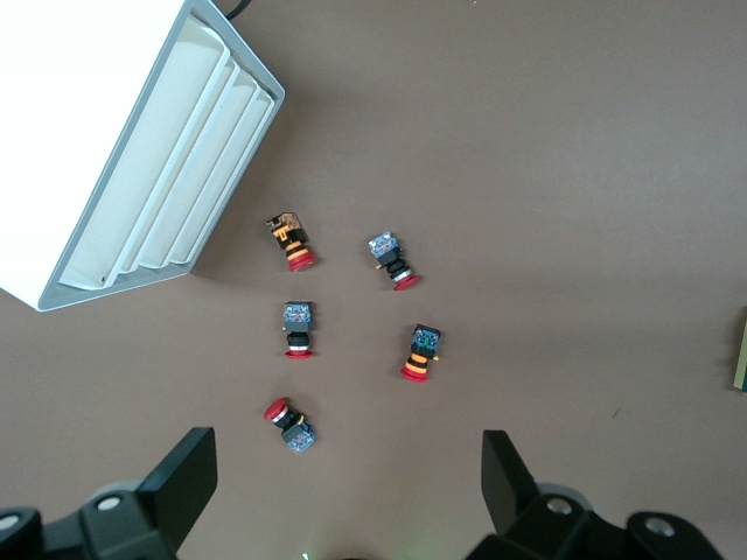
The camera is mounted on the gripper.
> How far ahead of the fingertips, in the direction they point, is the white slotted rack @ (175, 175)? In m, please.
0.311 m in the pointing direction.
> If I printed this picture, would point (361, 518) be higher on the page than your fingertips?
No.
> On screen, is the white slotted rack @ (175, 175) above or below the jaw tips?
In the camera image, the white slotted rack @ (175, 175) is above the jaw tips.
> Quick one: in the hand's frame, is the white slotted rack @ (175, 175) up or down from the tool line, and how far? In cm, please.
Shift 14.8 cm up.
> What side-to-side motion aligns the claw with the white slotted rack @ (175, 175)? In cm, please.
19.7 cm to the left or so.
